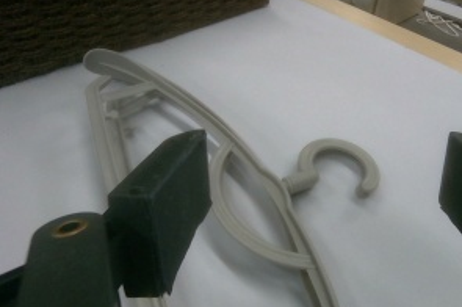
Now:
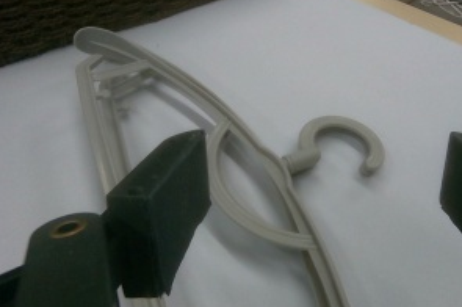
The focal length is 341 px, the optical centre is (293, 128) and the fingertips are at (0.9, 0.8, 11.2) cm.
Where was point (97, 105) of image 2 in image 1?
[106, 126]
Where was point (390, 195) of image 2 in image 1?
[386, 215]
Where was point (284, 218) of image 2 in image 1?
[284, 238]
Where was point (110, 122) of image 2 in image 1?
[117, 142]
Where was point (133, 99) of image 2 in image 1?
[139, 118]
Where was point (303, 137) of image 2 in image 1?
[302, 158]
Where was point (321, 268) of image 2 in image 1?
[319, 288]
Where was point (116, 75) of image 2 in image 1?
[124, 96]
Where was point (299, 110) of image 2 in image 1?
[298, 132]
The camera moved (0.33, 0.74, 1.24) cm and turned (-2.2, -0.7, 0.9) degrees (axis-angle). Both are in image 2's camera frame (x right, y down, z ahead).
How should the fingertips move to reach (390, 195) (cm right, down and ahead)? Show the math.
In image 1: (386, 215)
Lens distortion: small
With the camera's turn undone = (386, 215) rotated by (2.2, 0.7, -0.9) degrees = (391, 200)
Disparity in y = 200 - 195 = 5 px, too small to triangulate
Estimated depth ≈ 24.1 cm
Right of the camera = (x - centre x) * depth / focal length = (390 - 293) * 24.1 / 341 = 6.9 cm
Down from the camera = (y - centre y) * depth / focal length = (195 - 128) * 24.1 / 341 = 4.7 cm
Offset = (right, down, depth) - fingertips = (6.9, 4.7, 24.1) - (0.9, 0.8, 11.2) = (6.0, 3.9, 12.9) cm
If I closed now, would that point be between the fingertips? no
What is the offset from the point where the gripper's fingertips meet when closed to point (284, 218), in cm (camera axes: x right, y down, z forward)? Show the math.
In image 1: (284, 238)
Lens distortion: small
With the camera's turn undone = (284, 238) rotated by (2.2, 0.7, -0.9) degrees = (290, 224)
Disparity in x = 290 - 284 = 6 px, too small to triangulate
Estimated depth ≈ 22.2 cm
Right of the camera = (x - centre x) * depth / focal length = (284 - 293) * 22.2 / 341 = -0.6 cm
Down from the camera = (y - centre y) * depth / focal length = (218 - 128) * 22.2 / 341 = 5.9 cm
Offset = (right, down, depth) - fingertips = (-0.6, 5.9, 22.2) - (0.9, 0.8, 11.2) = (-1.5, 5.1, 11.0) cm
If I closed now, would that point be between the fingertips? no
